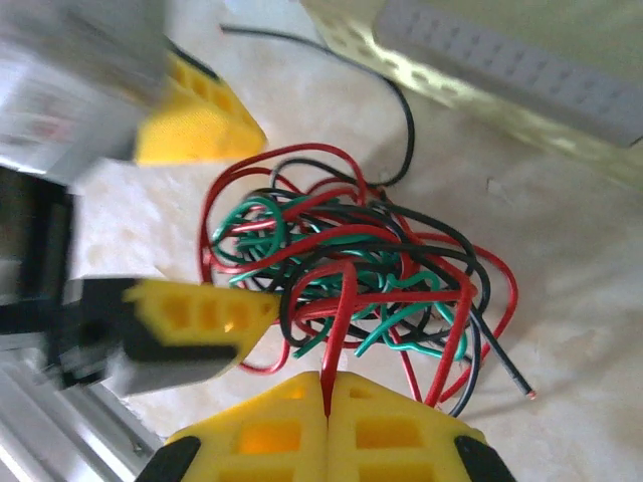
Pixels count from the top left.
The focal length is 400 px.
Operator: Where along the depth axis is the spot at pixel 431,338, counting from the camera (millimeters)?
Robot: 167 mm
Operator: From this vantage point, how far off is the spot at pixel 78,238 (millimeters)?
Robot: 260 mm
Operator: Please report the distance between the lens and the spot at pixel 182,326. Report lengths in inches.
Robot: 4.6 in
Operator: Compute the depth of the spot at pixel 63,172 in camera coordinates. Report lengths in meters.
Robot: 0.108 m
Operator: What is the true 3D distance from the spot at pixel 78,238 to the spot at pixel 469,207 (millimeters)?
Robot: 242 mm
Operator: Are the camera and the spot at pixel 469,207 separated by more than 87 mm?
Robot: yes
